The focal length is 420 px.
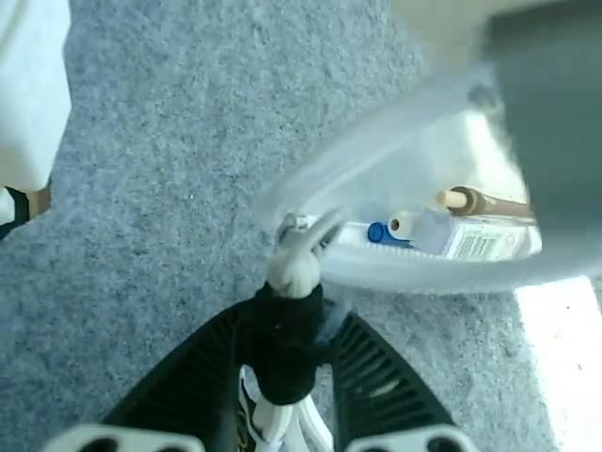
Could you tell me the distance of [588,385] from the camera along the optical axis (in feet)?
0.913

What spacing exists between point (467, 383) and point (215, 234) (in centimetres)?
16.1

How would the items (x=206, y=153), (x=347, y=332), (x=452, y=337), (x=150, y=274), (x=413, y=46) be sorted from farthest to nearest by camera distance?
(x=413, y=46) → (x=452, y=337) → (x=206, y=153) → (x=150, y=274) → (x=347, y=332)

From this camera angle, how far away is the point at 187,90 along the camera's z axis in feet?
0.728

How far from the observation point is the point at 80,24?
209 millimetres

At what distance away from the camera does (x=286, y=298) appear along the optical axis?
9.9cm

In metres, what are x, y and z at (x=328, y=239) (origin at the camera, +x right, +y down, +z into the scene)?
(0.004, 0.003, 0.110)

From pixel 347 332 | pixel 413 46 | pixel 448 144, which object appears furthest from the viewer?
pixel 413 46

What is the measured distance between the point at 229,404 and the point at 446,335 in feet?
0.601

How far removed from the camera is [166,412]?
0.266ft

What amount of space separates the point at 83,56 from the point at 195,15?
2.61 inches

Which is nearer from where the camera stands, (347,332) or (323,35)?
(347,332)

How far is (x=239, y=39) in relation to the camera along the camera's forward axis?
0.245m

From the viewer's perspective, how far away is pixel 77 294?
174 mm

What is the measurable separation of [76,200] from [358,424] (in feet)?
0.521

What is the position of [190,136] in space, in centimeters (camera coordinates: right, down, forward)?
(-6.1, -4.6, 21.5)

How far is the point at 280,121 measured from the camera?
0.241 m

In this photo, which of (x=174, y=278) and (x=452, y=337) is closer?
(x=174, y=278)

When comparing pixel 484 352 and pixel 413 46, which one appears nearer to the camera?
pixel 484 352

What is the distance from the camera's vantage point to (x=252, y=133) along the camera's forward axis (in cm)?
23.0

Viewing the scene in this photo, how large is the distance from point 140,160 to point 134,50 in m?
0.061

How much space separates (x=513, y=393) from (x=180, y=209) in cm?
21.5

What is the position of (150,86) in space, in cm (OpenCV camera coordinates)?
(-8.1, -7.1, 21.4)
